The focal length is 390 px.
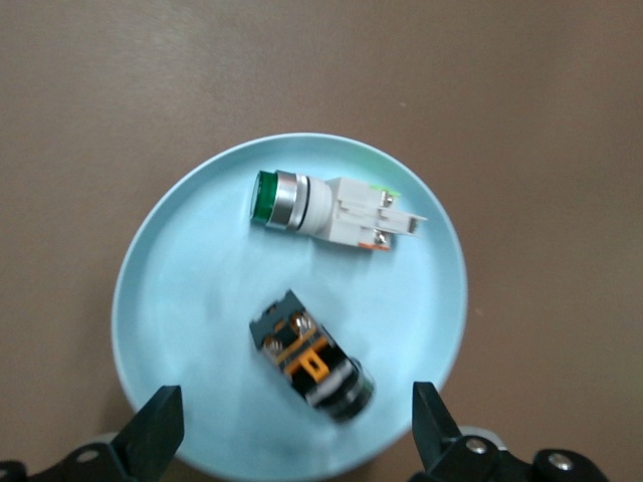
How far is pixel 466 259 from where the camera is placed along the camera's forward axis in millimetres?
245

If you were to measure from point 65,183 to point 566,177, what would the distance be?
0.293 metres

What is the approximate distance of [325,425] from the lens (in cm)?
22.3

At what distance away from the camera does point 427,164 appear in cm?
22.8

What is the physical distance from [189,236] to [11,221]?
75 millimetres

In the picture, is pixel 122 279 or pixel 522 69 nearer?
pixel 122 279

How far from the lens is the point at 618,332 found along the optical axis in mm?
296

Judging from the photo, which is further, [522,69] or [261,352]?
[522,69]

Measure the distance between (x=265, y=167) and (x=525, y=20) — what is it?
187 millimetres

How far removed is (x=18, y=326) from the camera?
0.574ft

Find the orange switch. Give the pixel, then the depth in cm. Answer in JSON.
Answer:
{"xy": [314, 366], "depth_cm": 18.2}

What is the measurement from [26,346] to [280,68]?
179mm

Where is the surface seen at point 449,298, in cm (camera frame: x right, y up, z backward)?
(7.3, -3.1, -22.8)

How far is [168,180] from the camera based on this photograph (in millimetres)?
186

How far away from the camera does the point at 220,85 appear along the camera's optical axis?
18.8 centimetres

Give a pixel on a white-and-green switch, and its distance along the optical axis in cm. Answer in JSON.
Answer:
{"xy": [326, 209], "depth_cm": 18.3}

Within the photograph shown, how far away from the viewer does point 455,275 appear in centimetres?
22.4

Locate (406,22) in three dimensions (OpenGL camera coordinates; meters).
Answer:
(0.045, 0.123, -0.213)
